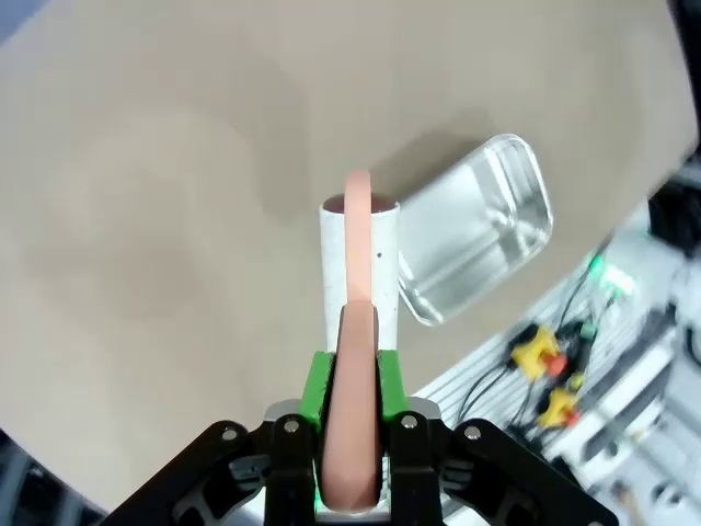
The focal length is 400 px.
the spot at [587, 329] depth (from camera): 71.9 centimetres.
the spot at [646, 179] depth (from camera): 49.5 centimetres.
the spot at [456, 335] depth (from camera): 47.2 centimetres.
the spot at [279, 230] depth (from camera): 36.8 centimetres.
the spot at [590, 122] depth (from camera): 42.9 centimetres.
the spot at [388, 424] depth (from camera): 11.0 centimetres.
